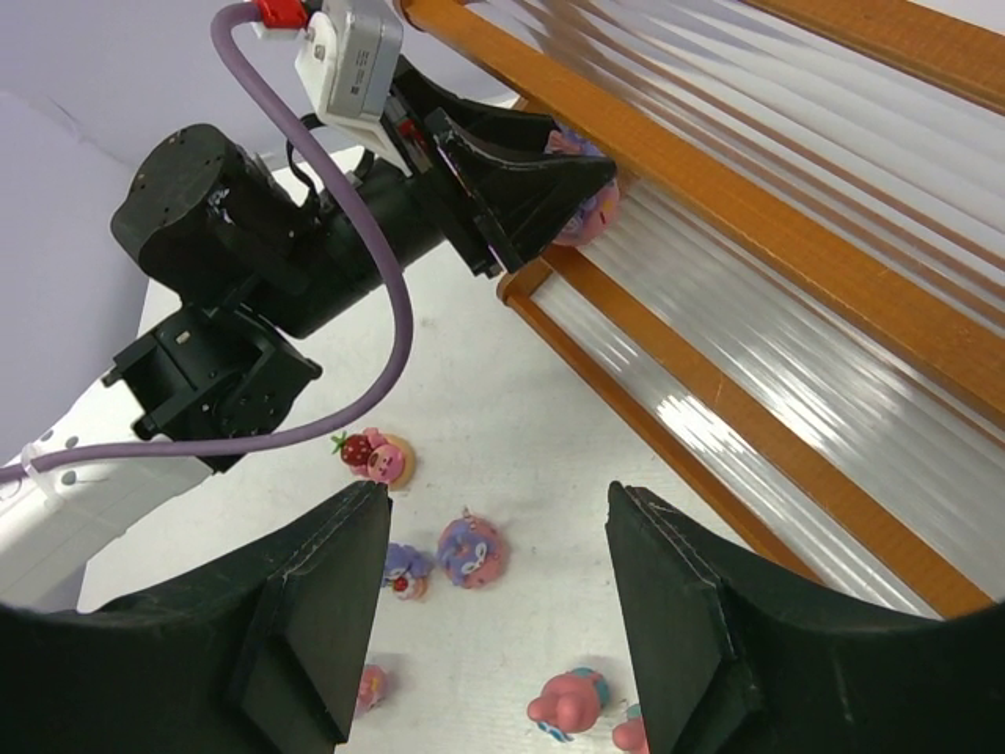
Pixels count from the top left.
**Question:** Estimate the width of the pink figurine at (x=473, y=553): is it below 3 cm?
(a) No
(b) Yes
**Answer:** (a) No

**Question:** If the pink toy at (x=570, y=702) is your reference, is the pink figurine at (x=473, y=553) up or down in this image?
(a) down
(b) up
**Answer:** (b) up

